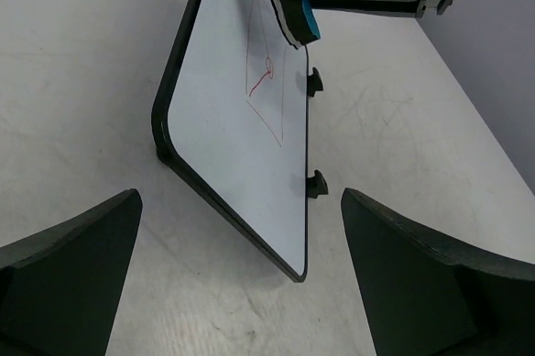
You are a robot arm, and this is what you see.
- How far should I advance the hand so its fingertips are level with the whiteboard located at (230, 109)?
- 7.8 centimeters.
